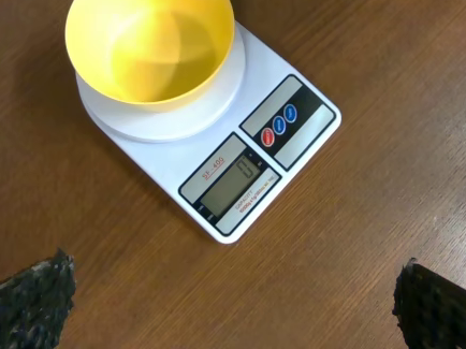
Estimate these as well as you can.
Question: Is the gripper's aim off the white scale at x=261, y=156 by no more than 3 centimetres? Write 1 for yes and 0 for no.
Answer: 0

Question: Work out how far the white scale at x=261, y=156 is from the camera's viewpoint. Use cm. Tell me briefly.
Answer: 29.2 centimetres from the camera.

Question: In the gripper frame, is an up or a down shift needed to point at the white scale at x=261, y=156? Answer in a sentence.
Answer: For pointing at the white scale at x=261, y=156, the required vertical shift in the gripper's own frame is down.

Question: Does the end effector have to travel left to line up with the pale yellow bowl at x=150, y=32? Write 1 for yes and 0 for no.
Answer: 1

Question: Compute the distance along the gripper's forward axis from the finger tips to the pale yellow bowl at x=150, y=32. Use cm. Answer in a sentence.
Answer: It's 23.8 centimetres.

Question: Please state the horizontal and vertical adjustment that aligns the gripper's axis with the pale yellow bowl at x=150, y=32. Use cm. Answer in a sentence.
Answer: Go 7.5 centimetres to the left and 3.7 centimetres up.

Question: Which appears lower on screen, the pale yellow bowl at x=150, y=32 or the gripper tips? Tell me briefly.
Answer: The gripper tips are lower in the image.

